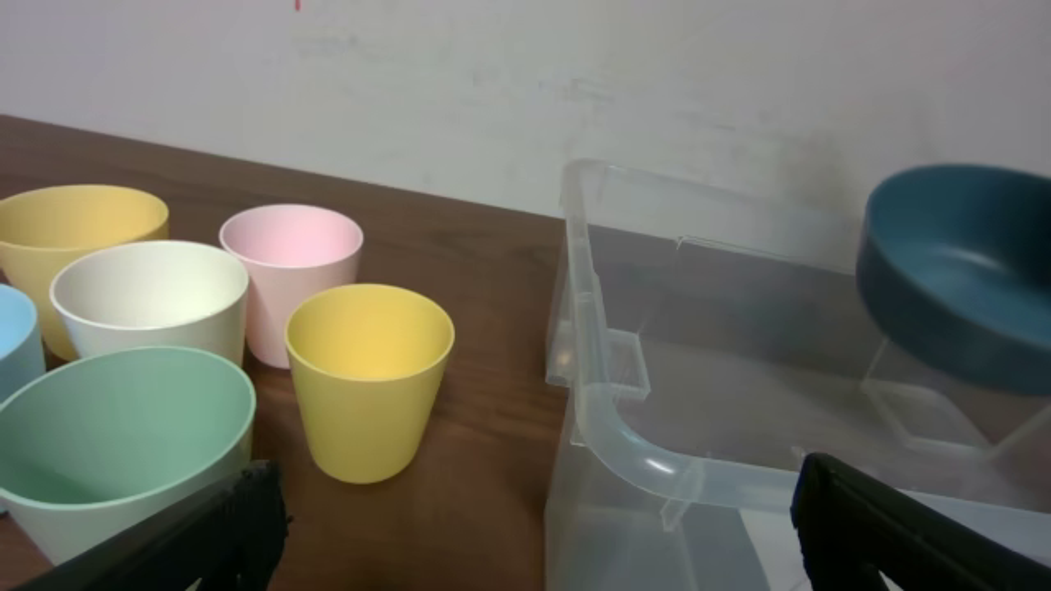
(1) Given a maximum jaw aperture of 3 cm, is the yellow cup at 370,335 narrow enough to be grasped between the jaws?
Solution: no
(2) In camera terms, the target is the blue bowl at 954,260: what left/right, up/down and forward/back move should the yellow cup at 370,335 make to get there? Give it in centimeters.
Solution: right by 36.7 cm, then up by 4.5 cm, then forward by 5.4 cm
